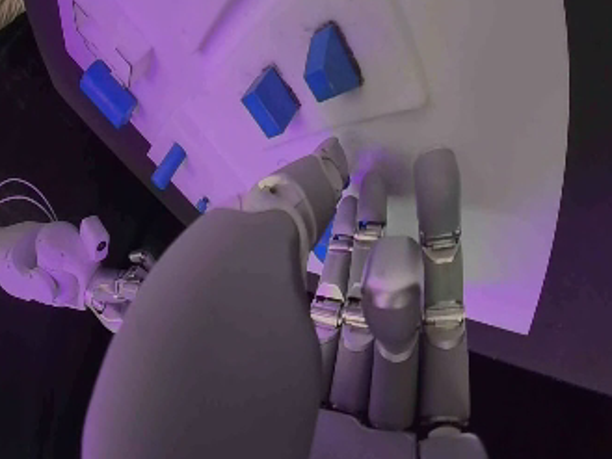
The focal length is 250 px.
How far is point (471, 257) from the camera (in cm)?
12.4
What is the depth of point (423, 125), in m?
0.089
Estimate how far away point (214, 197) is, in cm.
27.5
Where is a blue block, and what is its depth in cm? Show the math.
Position in the image: (332, 67)
Endpoints: (313, 35), (341, 92)
Span in the image = √((341 - 313)² + (92 - 35)²) = 64 px
Physical span ≈ 2.1 cm
Depth = focal length × physical span / span in the image = 250 × 2.1 / 64 = 8.2 cm
